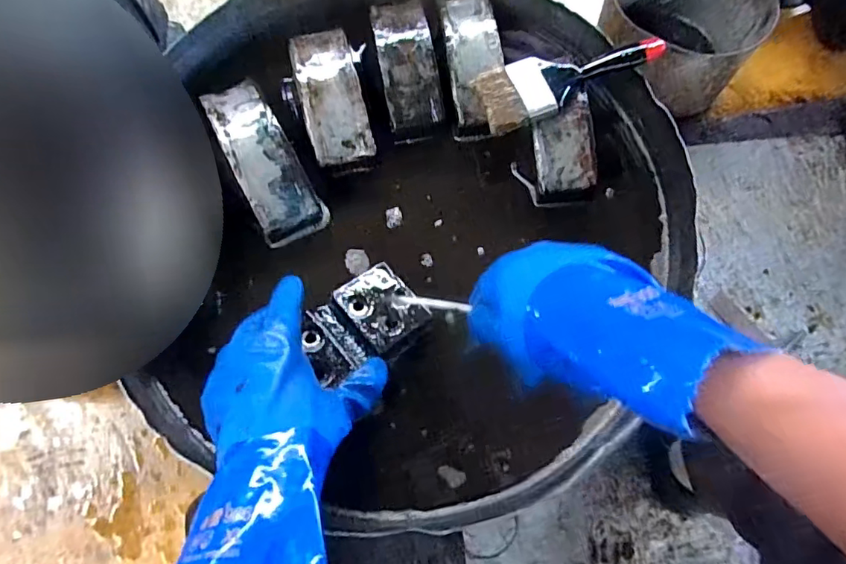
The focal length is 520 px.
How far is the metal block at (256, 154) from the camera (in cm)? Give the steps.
Edges: (227, 88), (301, 238)
Physical size across the view ≈ 17.1 cm
Apparent size = √((301 − 227)² + (238 − 88)²) = 167 px
Depth = focal length × physical size / apparent size = 520 × 17.1 / 167 = 53.2 cm
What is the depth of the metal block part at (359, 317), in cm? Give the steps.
Edges: (310, 364), (411, 289)
Physical size across the view ≈ 11.2 cm
Apparent size = √((411 − 310)² + (364 − 289)²) = 126 px
Depth = focal length × physical size / apparent size = 520 × 11.2 / 126 = 46.2 cm
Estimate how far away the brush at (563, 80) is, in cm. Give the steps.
Edges: (497, 103), (667, 43)
Physical size across the view ≈ 18.5 cm
Apparent size = √((667 − 497)² + (103 − 43)²) = 180 px
Depth = focal length × physical size / apparent size = 520 × 18.5 / 180 = 53.4 cm
